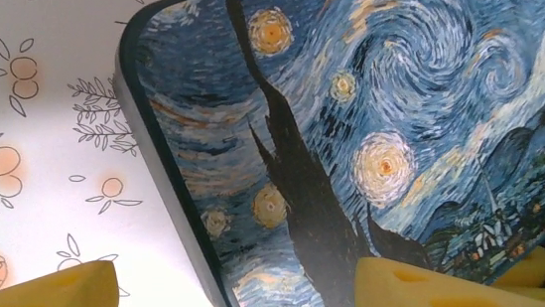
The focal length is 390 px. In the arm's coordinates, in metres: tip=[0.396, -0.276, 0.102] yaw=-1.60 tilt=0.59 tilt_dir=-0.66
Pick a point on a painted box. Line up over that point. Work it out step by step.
Painted box: pixel (334, 106)
Where the gripper would land: (228, 268)
Offset right in the image ≈ 0.033 m
Offset up in the image ≈ 0.043 m
Image right, in the arm's axes = (cos(yaw), sin(yaw)) = (cos(-1.60), sin(-1.60)) = (-0.029, -1.000)
Image up, in the arm's axes = (-sin(yaw), cos(yaw)) = (1.000, -0.029)
Move = offset right × image right + offset up × image up = 0.033 × (-0.029, -1.000) + 0.043 × (1.000, -0.029) = (0.042, -0.034) m
New position = tip + move = (0.396, -0.276) + (0.042, -0.034) = (0.438, -0.310) m
Length of the move = √(0.042² + (-0.034)²) = 0.054 m
Already lined up (within 0.02 m)? 0.054 ≥ 0.02, so no
